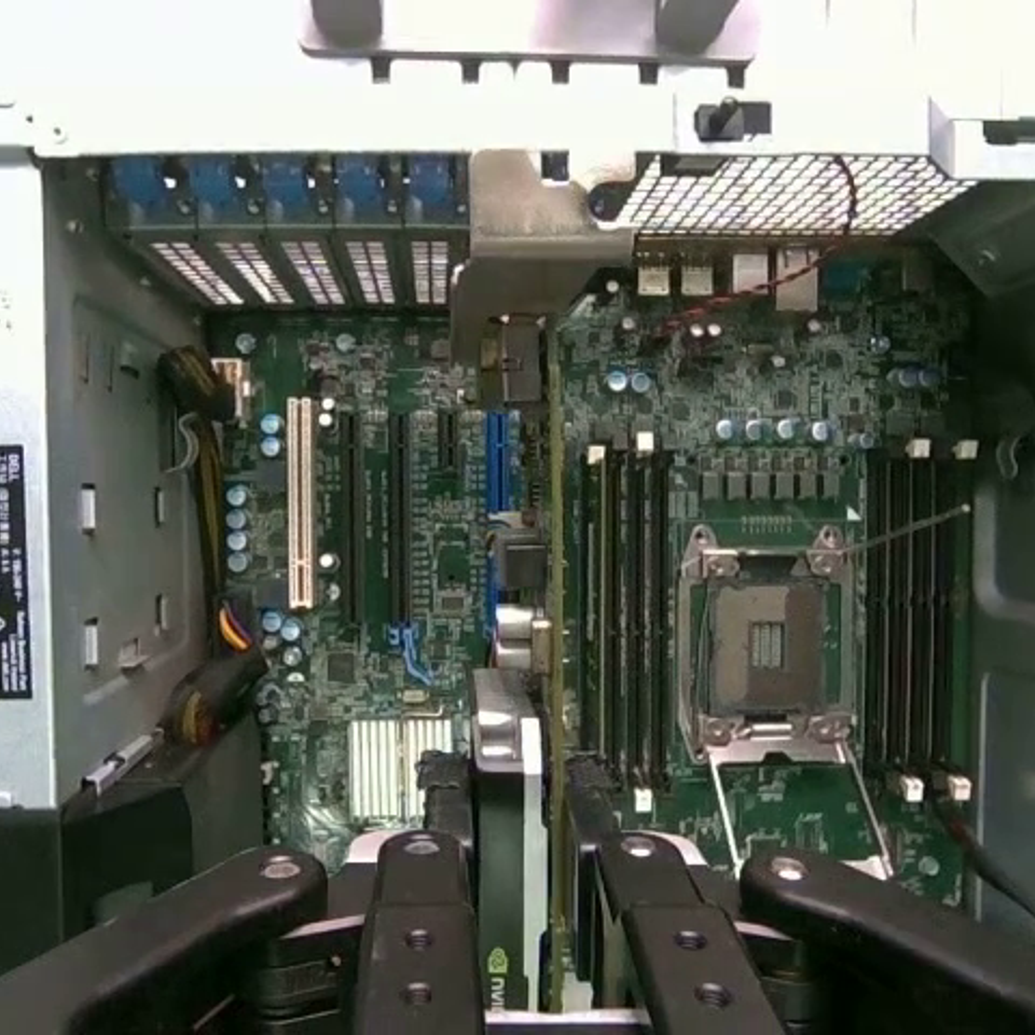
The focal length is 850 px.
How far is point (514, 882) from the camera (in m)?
0.130
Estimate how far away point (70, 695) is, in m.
0.225
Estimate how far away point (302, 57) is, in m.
0.372
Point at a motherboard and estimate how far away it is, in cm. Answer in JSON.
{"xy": [764, 468], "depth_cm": 36.2}
